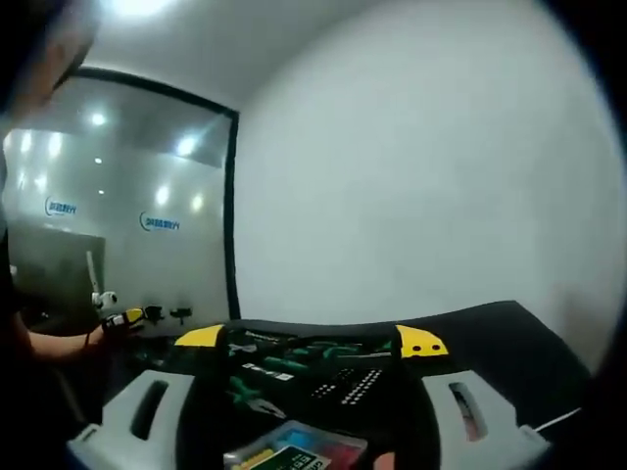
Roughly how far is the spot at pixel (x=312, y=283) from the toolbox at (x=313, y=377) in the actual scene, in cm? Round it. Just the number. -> 56
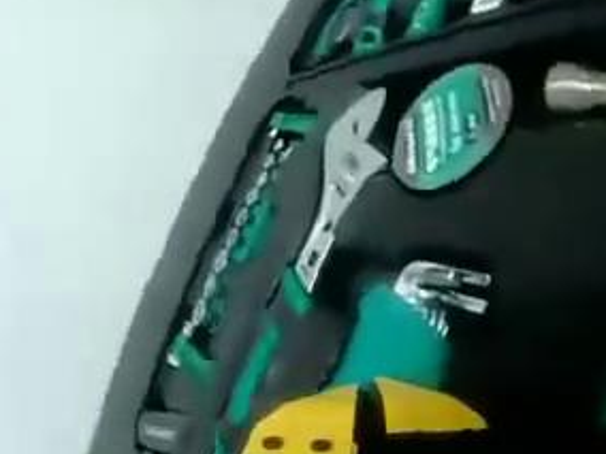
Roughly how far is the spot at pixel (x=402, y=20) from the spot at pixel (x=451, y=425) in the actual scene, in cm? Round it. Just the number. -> 21
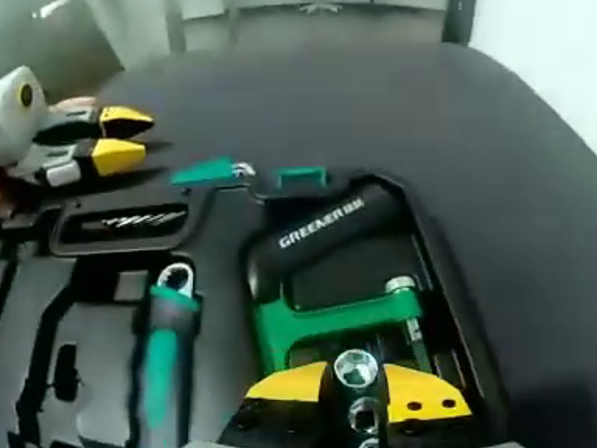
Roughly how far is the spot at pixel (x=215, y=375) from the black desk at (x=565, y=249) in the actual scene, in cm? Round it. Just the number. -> 23
